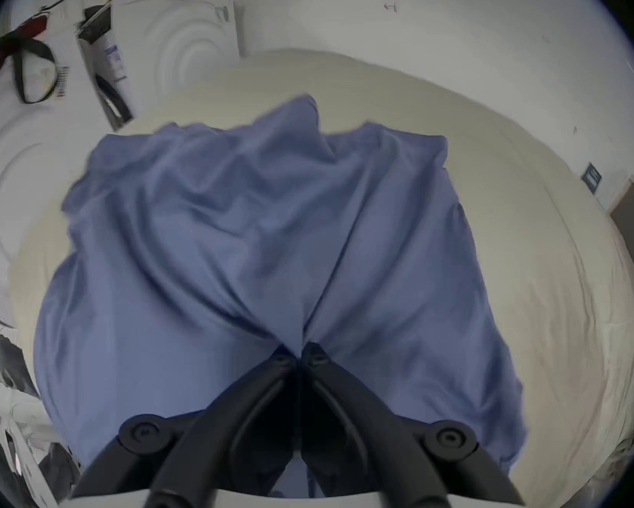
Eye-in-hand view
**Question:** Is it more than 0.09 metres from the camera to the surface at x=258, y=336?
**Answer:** Yes.

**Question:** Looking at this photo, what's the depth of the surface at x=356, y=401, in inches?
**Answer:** 2.5 inches.

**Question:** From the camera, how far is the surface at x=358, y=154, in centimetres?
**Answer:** 19.6 centimetres.

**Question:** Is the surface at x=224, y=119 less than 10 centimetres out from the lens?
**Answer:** No.

